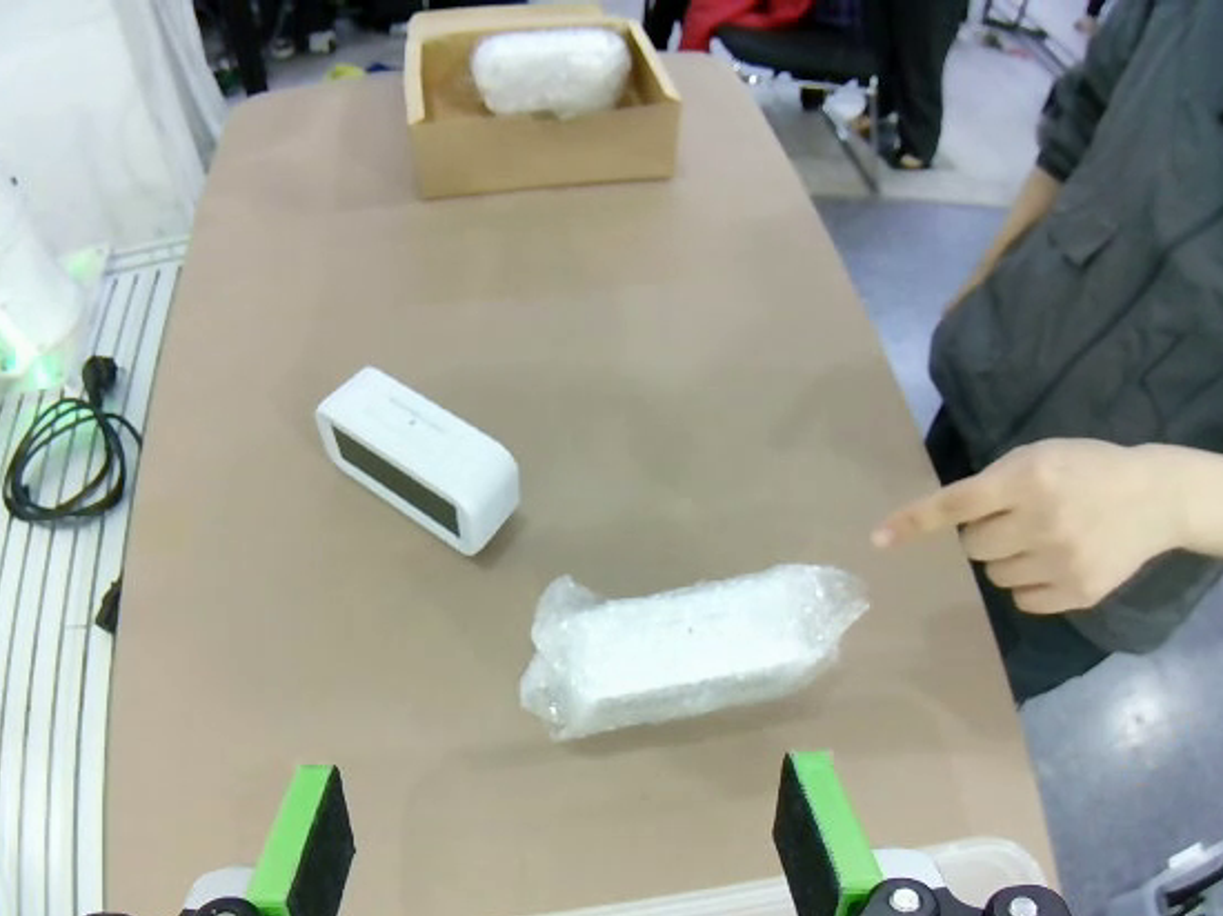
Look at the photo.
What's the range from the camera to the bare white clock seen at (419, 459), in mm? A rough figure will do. about 481mm
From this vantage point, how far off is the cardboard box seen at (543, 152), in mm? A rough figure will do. about 671mm
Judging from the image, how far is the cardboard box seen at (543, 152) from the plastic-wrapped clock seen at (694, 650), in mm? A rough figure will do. about 488mm
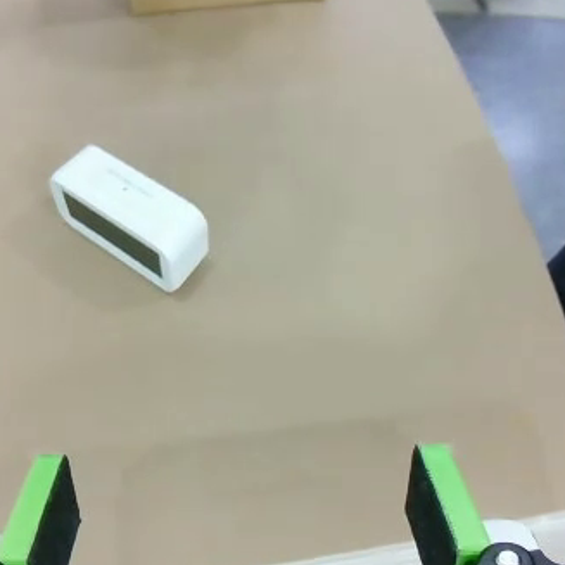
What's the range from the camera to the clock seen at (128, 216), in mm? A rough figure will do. about 482mm
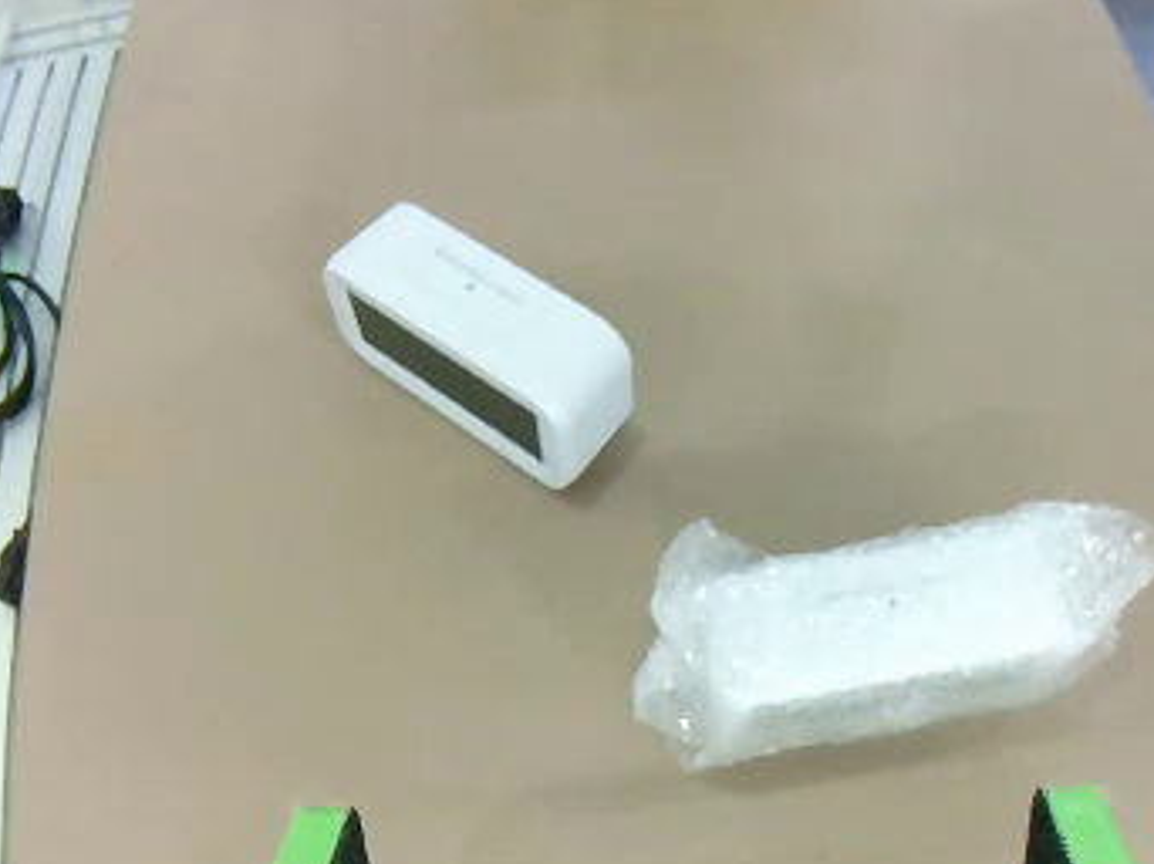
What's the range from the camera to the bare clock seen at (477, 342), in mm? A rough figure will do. about 482mm
